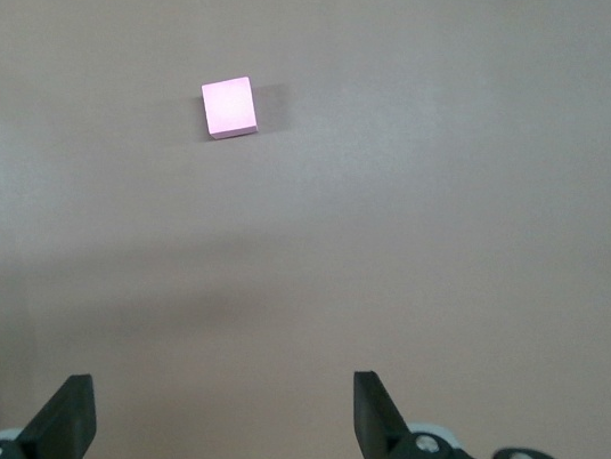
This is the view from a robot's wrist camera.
Looking down the gripper's axis, the fingertips are behind the pink block seen at (227, 98) by 40.9 cm.
